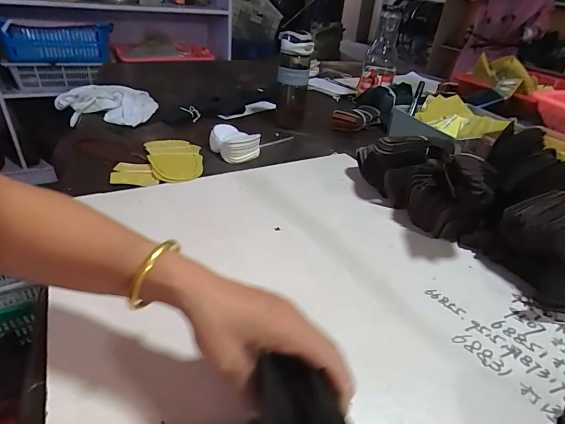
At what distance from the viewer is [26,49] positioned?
1.746 metres

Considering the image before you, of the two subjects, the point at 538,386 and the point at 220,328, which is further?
the point at 538,386

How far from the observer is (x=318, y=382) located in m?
0.253

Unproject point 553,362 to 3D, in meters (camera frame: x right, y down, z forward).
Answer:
(0.303, 0.168, 0.396)

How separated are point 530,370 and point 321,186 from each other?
0.417m

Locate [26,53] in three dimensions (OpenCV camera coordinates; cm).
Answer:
(-126.4, -78.5, 175.1)

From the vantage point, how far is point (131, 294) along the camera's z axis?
0.284 meters

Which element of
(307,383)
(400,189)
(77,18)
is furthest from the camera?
(77,18)

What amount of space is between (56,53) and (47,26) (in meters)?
0.120

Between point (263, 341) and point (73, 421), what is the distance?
19.0 cm

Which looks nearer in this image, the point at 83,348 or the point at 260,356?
the point at 260,356

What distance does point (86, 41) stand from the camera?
5.903 feet

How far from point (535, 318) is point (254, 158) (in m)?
0.554

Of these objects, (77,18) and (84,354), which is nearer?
(84,354)

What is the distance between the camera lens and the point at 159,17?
2.118 m

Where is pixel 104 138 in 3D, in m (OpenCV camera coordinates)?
(-0.403, -0.167, 0.803)

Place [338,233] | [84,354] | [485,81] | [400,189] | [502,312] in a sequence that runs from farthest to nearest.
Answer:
[485,81], [400,189], [338,233], [502,312], [84,354]

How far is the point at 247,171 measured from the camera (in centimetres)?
70.2

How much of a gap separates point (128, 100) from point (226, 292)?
85.8 centimetres

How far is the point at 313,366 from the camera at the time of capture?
0.253 metres

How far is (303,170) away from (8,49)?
183.3 cm

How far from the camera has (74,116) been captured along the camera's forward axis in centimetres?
93.3

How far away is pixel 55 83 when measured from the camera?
6.031 ft
